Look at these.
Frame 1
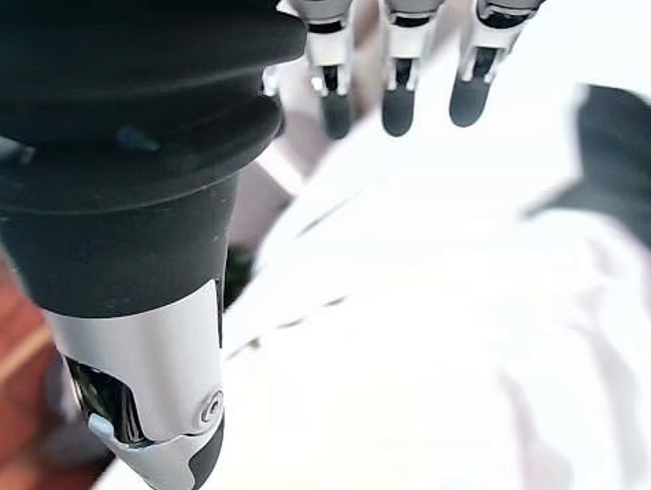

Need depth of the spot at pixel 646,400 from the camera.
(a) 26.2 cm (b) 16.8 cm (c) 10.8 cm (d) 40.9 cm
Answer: b
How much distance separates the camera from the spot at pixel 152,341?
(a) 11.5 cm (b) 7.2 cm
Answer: b
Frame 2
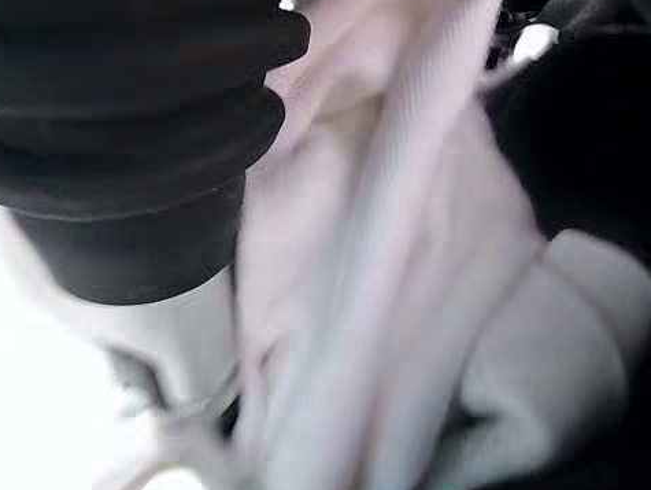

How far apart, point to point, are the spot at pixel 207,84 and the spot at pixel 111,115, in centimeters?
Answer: 1.5 cm
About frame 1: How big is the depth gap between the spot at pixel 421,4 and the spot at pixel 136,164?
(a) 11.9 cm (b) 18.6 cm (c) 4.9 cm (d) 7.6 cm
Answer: d
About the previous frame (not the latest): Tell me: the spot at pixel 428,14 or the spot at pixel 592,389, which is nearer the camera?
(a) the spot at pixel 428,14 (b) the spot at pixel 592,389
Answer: a
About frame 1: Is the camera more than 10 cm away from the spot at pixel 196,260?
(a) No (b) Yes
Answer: a
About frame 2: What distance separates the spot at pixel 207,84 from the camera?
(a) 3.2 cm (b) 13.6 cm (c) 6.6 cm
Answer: c
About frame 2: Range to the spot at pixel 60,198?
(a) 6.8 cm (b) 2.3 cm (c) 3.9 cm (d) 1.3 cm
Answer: a
